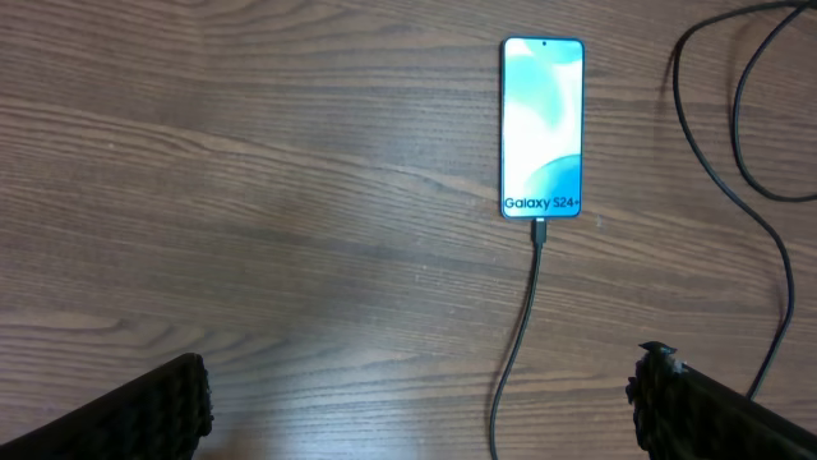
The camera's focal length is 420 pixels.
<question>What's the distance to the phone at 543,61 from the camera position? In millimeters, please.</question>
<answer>Roughly 360 mm.</answer>
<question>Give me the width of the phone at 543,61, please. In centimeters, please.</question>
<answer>Something like 7.4 cm.</answer>
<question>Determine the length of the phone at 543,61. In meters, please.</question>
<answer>That's around 0.157 m.</answer>
